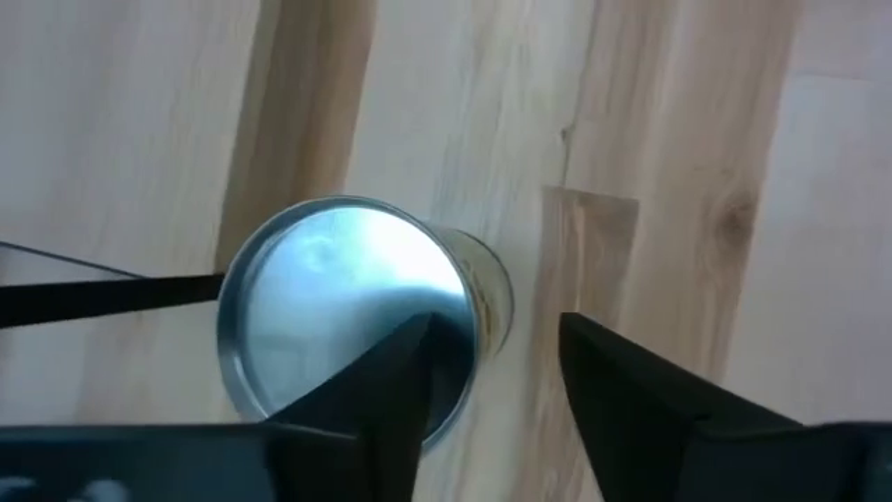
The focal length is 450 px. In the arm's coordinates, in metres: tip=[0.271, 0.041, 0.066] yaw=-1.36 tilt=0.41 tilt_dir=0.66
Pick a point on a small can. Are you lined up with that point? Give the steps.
Small can: at (344, 267)
Spot straight below the gripper: (492, 334)
Error right in the image ≈ -0.031 m
Error up in the image ≈ 0.016 m
Image right, in the arm's axes = (cos(yaw), sin(yaw)) = (cos(-1.36), sin(-1.36)) = (0.209, -0.978)
Image up, in the arm's axes = (-sin(yaw), cos(yaw)) = (0.978, 0.209)
Move = error right · image right + error up · image up = -0.031 · (0.209, -0.978) + 0.016 · (0.978, 0.209) = (0.009, 0.034) m
Target = tip + move = (0.271, 0.041) + (0.009, 0.034) = (0.280, 0.075) m
Length of the move = √(0.009² + 0.034²) = 0.035 m
Lined up (within 0.02 m)? 0.035 ≥ 0.02, so no
